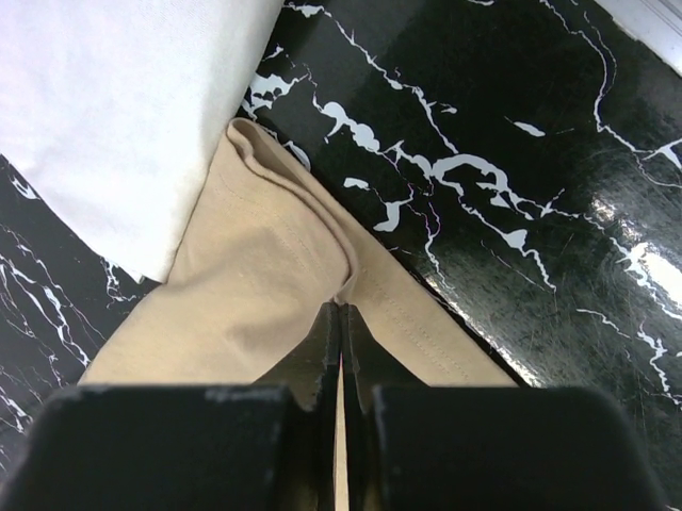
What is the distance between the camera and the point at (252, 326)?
roughly 8.7 in
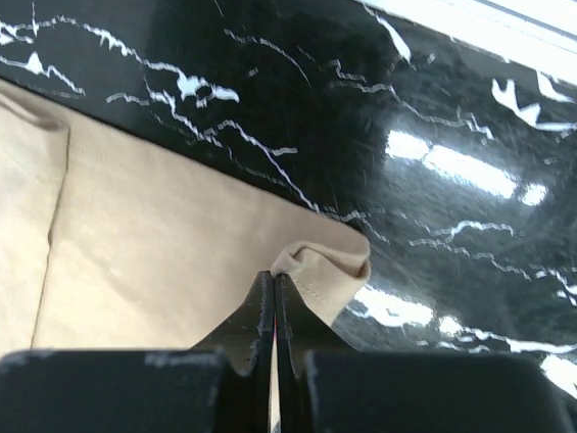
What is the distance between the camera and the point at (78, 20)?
roughly 6.4 in
